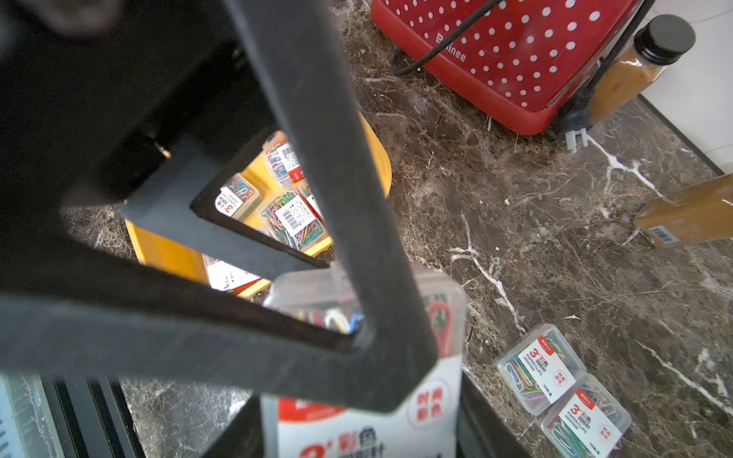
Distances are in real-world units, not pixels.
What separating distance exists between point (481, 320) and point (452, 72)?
27.8 centimetres

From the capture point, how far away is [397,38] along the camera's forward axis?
0.343 metres

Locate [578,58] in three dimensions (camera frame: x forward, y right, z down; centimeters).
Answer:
(22.8, 19.1, -14.1)

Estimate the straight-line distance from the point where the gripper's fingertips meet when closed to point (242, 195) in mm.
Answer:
252

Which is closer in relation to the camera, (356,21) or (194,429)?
(194,429)

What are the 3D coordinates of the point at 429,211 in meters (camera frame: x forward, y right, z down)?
(0.309, 0.078, -0.018)

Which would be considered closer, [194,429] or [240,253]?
[240,253]

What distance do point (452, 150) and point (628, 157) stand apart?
0.223 m

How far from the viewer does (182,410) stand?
263 millimetres

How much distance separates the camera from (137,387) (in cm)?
26.8

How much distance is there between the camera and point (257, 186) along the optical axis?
30.9 cm

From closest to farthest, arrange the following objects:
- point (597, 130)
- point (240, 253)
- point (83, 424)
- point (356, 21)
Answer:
point (240, 253), point (83, 424), point (597, 130), point (356, 21)

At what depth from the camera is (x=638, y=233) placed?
302 millimetres

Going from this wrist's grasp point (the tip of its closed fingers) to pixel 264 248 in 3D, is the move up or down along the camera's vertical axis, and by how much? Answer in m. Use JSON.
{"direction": "up", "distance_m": 0.044}

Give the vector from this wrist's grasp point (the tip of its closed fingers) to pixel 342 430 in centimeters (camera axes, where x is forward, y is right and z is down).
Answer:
(-3.6, -0.6, -0.7)

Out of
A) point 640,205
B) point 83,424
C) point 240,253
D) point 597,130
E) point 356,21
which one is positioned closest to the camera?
point 240,253

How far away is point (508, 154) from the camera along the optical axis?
32.6cm

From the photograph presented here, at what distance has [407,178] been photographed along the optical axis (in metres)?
0.319

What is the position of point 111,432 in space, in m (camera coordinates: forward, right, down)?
(0.258, -0.256, 0.193)

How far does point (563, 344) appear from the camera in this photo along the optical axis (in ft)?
0.831

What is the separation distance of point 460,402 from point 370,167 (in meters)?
0.069

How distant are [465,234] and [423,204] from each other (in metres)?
0.059

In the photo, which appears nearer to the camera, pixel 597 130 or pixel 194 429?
pixel 194 429

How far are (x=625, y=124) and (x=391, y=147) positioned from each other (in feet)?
1.015

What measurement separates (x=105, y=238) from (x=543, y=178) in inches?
21.13

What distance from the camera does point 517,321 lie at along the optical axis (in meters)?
0.280

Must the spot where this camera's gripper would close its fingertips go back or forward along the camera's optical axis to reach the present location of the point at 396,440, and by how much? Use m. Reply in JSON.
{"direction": "back", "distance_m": 0.032}
